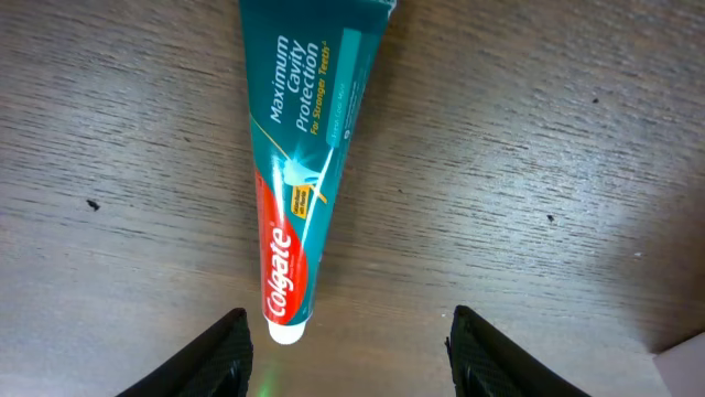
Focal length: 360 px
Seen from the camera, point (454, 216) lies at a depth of 125 millimetres.
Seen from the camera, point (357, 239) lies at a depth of 137 millimetres.
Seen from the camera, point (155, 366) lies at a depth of 244 millimetres.
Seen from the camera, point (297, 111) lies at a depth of 85 millimetres.
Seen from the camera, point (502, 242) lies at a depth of 133 millimetres.
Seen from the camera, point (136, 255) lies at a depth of 154 millimetres.
